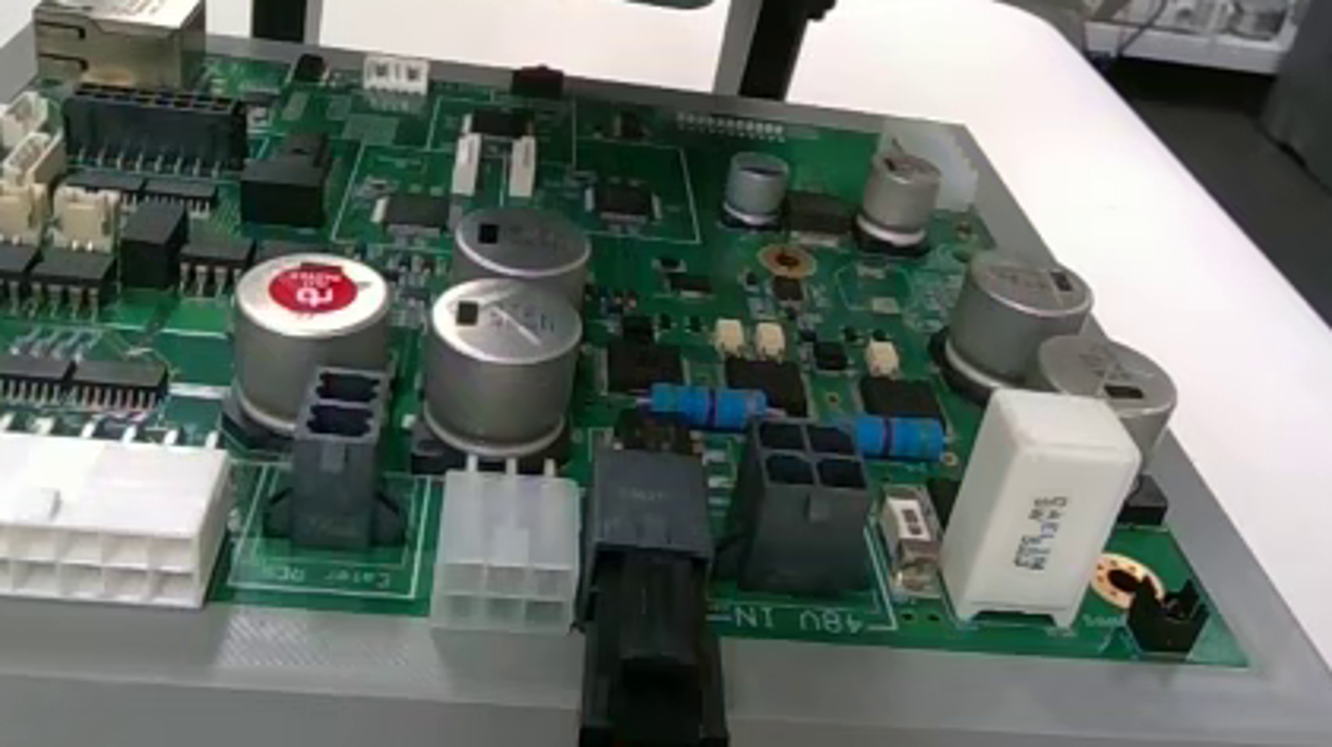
object length the white block at <1036, 501>: 24 millimetres
object width the white block at <1036, 501>: 16 millimetres
